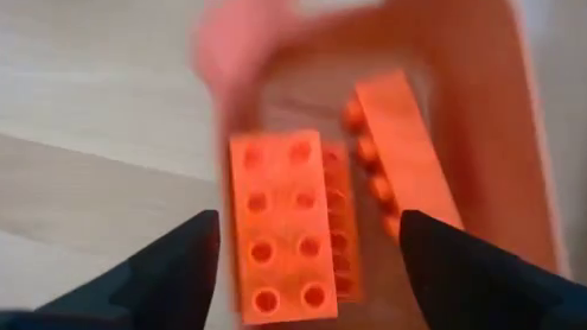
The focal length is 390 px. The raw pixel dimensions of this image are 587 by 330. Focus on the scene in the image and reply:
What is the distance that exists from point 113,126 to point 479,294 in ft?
0.579

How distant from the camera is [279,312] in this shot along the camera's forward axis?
132 millimetres

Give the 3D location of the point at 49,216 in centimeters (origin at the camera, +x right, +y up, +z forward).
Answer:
(-12.3, -2.6, 18.8)

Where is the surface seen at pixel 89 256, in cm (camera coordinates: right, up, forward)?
(-10.0, -4.5, 18.4)

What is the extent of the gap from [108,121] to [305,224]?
0.120 m

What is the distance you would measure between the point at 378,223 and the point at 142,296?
13.5 cm

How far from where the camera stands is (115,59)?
193 millimetres

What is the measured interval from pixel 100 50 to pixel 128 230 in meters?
0.094

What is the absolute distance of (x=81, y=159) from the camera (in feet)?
0.621

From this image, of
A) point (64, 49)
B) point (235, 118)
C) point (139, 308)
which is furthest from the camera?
point (64, 49)

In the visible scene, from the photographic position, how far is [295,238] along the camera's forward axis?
0.135 metres

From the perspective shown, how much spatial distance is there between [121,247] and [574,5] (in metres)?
0.240

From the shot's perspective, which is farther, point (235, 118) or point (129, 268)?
point (235, 118)

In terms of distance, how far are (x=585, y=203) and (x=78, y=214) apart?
23.4cm

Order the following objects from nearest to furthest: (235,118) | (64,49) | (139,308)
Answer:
(139,308)
(235,118)
(64,49)

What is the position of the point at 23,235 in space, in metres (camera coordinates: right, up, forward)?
(-0.137, -0.036, 0.187)

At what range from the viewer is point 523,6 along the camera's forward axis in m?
0.180

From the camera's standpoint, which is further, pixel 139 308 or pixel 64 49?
pixel 64 49

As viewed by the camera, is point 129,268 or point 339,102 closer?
point 129,268

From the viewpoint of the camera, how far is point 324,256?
0.134 metres

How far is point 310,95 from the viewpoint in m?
0.184

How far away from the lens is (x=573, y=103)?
174mm

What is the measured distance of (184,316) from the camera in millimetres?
74
